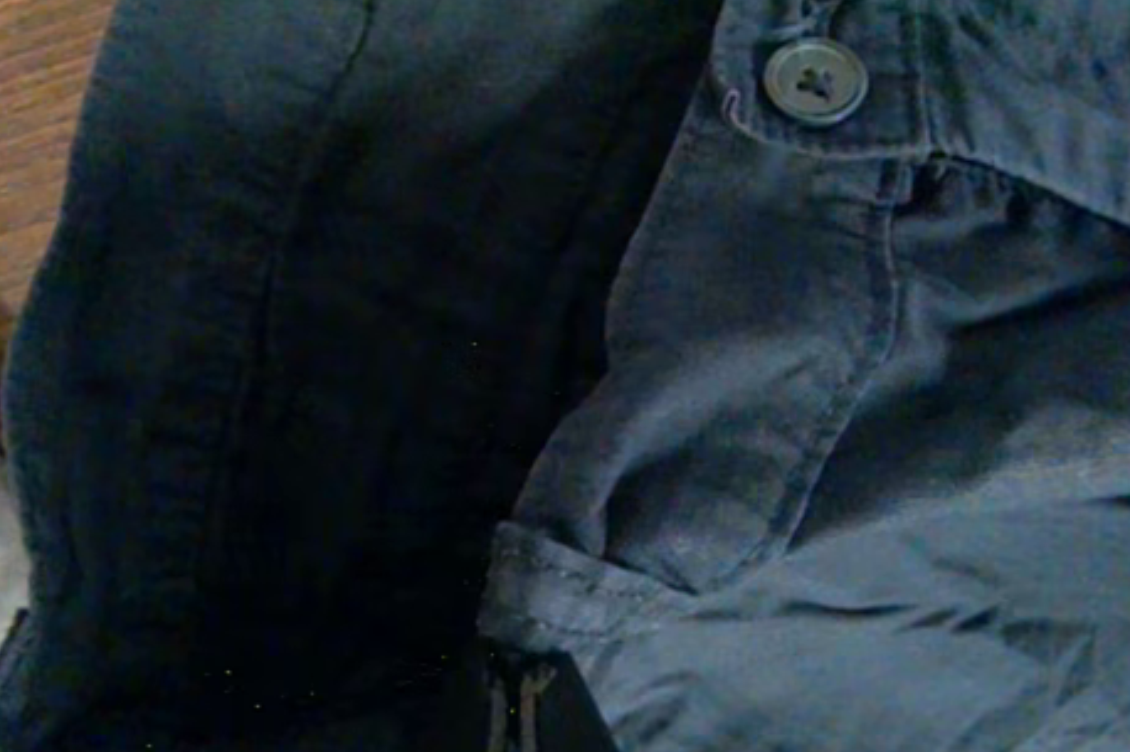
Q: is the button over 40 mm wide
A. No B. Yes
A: A
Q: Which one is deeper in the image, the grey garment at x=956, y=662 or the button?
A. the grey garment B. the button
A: A
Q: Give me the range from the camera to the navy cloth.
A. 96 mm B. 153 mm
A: B
